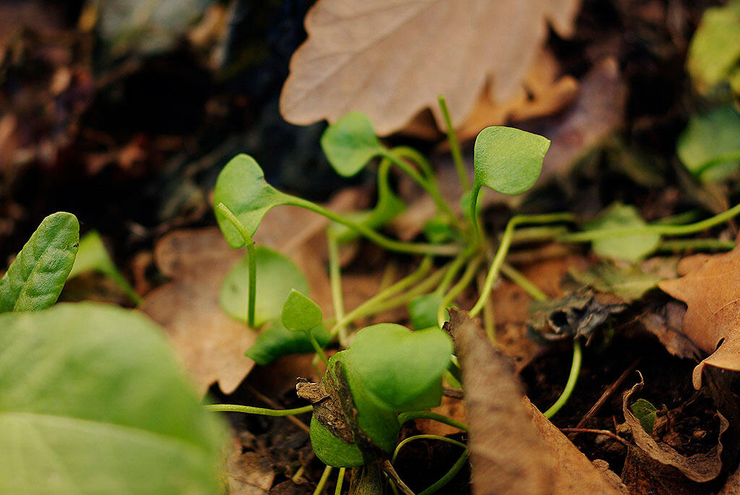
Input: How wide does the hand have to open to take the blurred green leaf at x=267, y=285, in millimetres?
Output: approximately 16 millimetres
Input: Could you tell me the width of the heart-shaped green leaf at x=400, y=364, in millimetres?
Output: approximately 16 millimetres
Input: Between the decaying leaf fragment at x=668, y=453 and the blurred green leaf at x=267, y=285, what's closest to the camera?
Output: the decaying leaf fragment
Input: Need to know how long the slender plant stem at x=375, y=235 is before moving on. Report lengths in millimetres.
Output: approximately 44 millimetres
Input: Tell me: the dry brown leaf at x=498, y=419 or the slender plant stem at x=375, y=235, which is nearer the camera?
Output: the dry brown leaf
